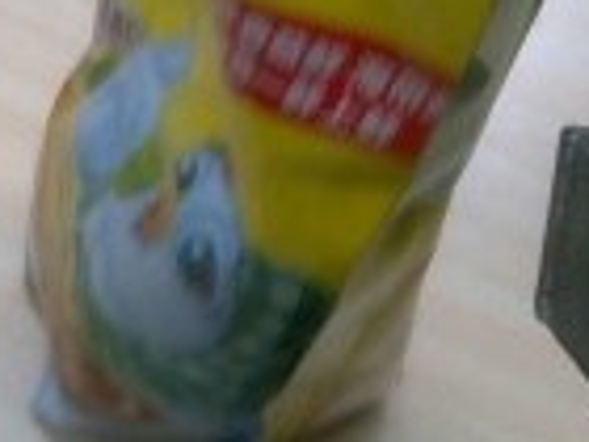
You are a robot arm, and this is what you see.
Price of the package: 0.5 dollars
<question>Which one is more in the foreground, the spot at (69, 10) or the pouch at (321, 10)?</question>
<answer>the pouch at (321, 10)</answer>
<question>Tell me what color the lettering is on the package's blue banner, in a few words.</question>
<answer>The banner is red, with white lettering.</answer>
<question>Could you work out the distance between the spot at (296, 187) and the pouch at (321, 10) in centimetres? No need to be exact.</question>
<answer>about 2 cm</answer>
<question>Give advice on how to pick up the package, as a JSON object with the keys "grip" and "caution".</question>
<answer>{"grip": "close gently around the sides of the package", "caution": "avoid squeezing hard, as the soft packaging could tear"}</answer>
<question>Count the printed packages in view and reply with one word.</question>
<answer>One</answer>
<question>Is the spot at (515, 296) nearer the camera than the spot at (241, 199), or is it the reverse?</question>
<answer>the spot at (241, 199)</answer>
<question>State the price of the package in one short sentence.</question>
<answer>The package costs 0.5 dollars.</answer>
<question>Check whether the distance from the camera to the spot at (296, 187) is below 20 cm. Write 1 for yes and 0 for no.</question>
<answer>1</answer>
